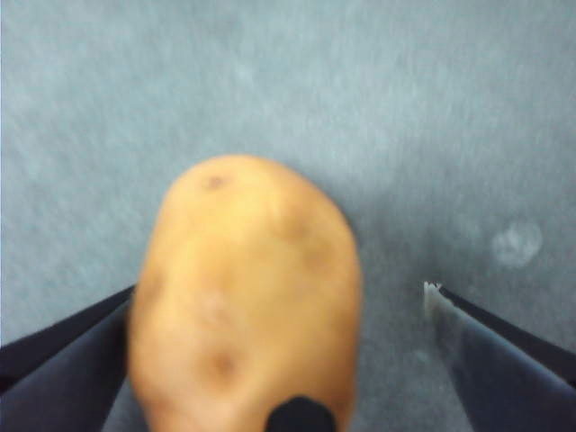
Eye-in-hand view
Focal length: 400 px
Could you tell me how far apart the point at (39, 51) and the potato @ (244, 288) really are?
6.6 inches
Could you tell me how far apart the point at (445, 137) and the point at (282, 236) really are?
4.4 inches
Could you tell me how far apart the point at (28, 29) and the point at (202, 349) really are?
7.4 inches
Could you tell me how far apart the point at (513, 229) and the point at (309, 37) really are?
5.0 inches
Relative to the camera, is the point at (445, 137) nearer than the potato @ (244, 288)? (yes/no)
No
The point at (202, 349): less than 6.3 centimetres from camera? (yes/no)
No
